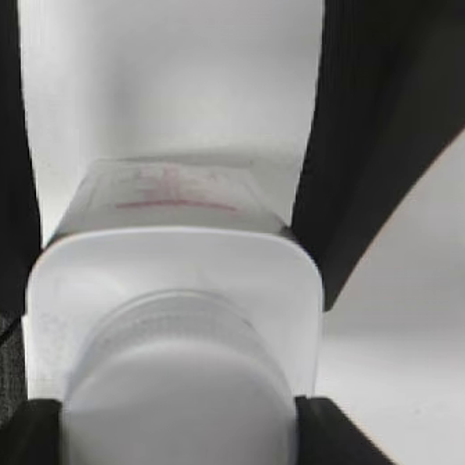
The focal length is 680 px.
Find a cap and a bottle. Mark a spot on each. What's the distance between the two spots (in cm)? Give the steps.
Cap: pixel (179, 453), depth ≈ 11.1 cm
Bottle: pixel (176, 264), depth ≈ 12.6 cm
Offset across the image ≈ 3.2 cm
Depth offset = 12.6 − 11.1 = 1.5 cm
Distance = √(offset across the image² + depth offset²) = √(3.2² + 1.5²) = 3.5 cm
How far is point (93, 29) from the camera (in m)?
0.204
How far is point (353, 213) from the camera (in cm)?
12.4
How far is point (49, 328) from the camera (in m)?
0.130
